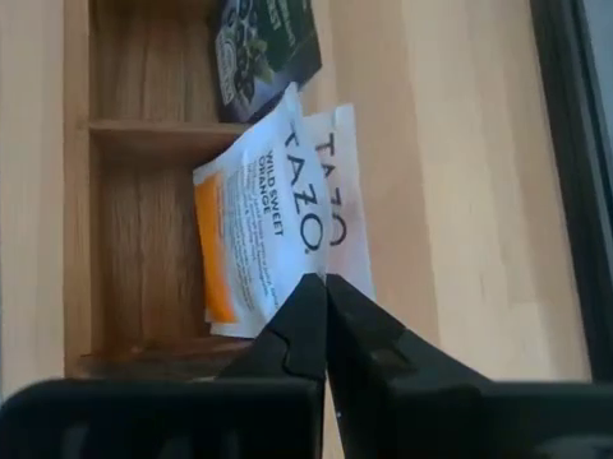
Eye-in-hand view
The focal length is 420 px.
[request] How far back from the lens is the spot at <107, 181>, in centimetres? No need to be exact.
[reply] Roughly 17 cm.
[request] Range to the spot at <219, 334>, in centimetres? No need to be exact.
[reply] The depth is 16 cm.
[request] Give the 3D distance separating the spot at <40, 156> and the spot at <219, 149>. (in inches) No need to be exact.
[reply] They're about 3 in apart.
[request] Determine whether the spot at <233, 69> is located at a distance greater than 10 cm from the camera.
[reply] Yes
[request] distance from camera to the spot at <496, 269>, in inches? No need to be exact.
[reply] Close to 9 in.
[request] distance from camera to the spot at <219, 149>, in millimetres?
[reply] Close to 164 mm.
